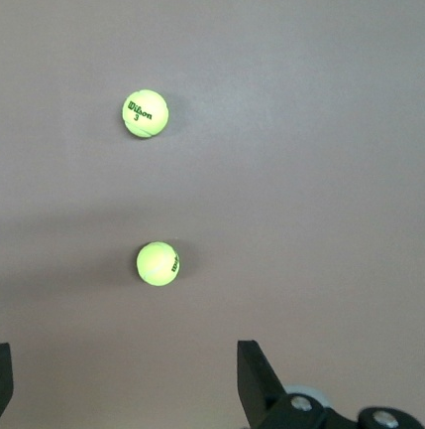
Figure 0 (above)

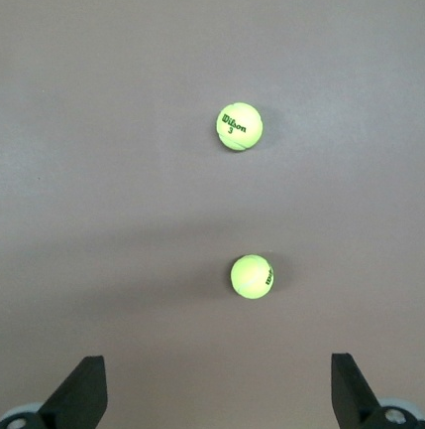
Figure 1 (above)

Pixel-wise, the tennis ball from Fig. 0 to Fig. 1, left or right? right
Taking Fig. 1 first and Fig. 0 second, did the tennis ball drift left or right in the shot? left
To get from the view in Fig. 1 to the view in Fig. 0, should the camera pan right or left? right
